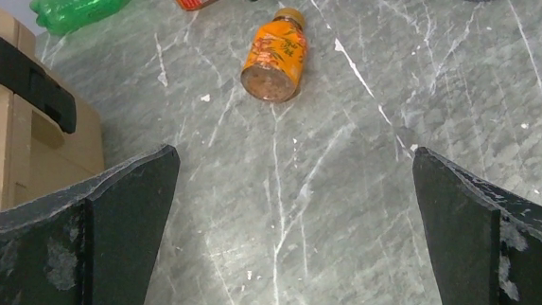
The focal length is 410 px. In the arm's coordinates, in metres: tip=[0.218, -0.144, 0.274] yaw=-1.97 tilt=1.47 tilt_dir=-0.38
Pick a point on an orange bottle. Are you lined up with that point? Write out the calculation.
Orange bottle: pixel (274, 63)
Going straight down, the gripper lands at: (356, 282)
Gap right in the image ≈ -0.071 m
Gap up in the image ≈ 0.208 m
Image right, in the arm's axes = (cos(yaw), sin(yaw)) = (cos(-1.97), sin(-1.97)) = (-0.389, -0.921)
Image up, in the arm's axes = (-sin(yaw), cos(yaw)) = (0.921, -0.389)
Move = gap right × image right + gap up × image up = -0.071 × (-0.389, -0.921) + 0.208 × (0.921, -0.389) = (0.219, -0.016) m
Goal = tip + move = (0.218, -0.144) + (0.219, -0.016) = (0.437, -0.160) m
Distance to move = √(0.219² + (-0.016)²) = 0.220 m
Lined up (within 0.02 m)? 0.220 ≥ 0.02, so no
